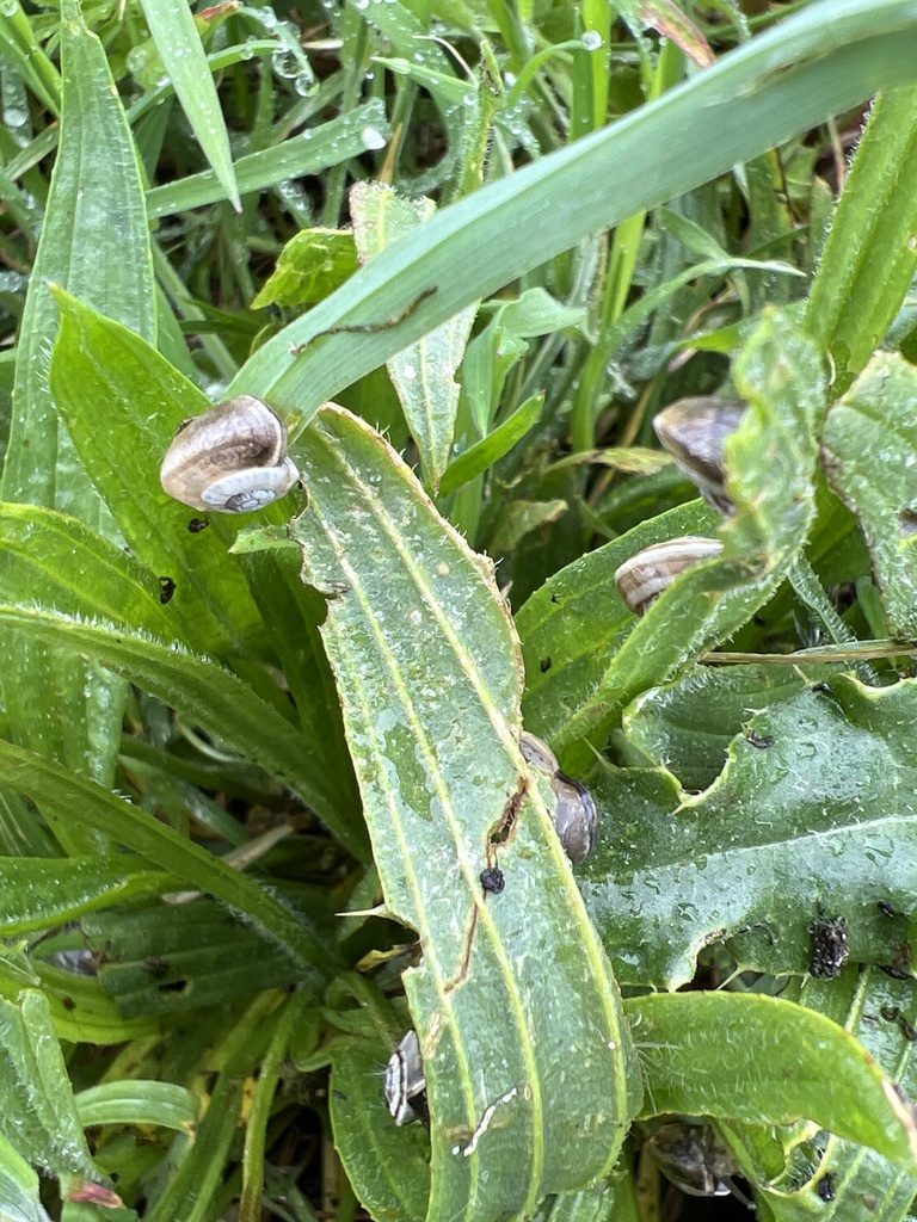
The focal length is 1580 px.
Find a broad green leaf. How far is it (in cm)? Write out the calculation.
Pixel: (702, 586)
Opposite edges: (548, 735), (819, 369)
Size in the image = √((819 − 548)² + (735 − 369)²) = 455 px
Actual size ≈ 4.6 cm
Distance = focal length × actual size ÷ size in the image = 1580 × 4.6 ÷ 455 = 16.0 cm
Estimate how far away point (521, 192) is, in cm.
14.5
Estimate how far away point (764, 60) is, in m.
0.14
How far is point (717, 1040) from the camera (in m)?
0.16
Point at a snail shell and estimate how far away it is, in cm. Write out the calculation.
Pixel: (231, 458)
Opposite edges: (160, 480), (285, 440)
Size in the image = √((285 − 160)² + (480 − 440)²) = 131 px
Actual size ≈ 1.3 cm
Distance = focal length × actual size ÷ size in the image = 1580 × 1.3 ÷ 131 = 15.7 cm
